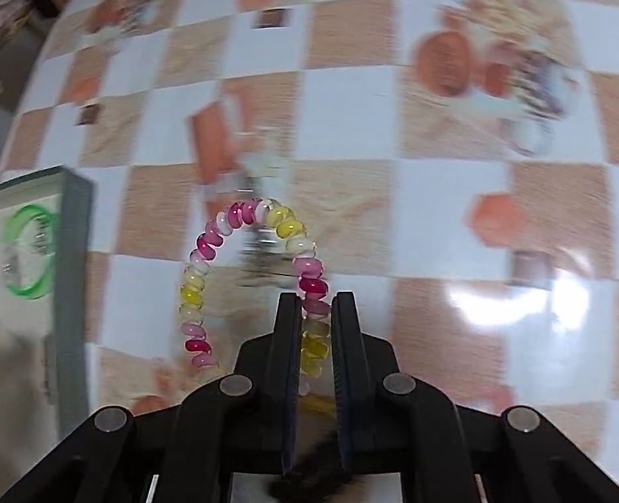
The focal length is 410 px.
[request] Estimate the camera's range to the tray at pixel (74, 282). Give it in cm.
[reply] 25.8
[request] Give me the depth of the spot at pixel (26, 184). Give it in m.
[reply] 0.275
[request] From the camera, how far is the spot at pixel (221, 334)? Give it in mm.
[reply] 234
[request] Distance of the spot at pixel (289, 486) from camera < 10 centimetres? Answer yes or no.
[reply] No.
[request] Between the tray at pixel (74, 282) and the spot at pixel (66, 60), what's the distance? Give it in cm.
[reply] 24.7
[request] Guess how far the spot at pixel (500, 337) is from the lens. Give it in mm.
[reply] 191
